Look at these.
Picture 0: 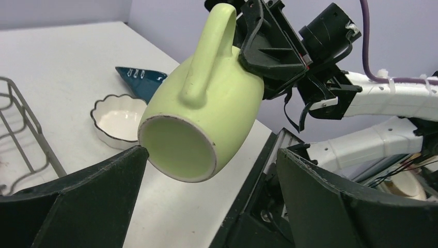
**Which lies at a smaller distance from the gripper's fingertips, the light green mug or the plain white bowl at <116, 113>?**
light green mug

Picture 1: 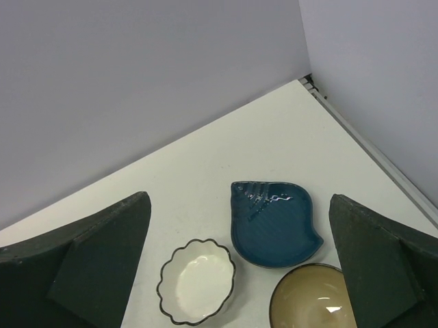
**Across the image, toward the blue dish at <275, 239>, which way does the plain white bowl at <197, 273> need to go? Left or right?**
right

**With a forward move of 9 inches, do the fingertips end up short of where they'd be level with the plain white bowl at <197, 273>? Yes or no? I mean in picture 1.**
No.

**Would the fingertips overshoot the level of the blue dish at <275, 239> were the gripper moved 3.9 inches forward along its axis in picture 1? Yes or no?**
No.

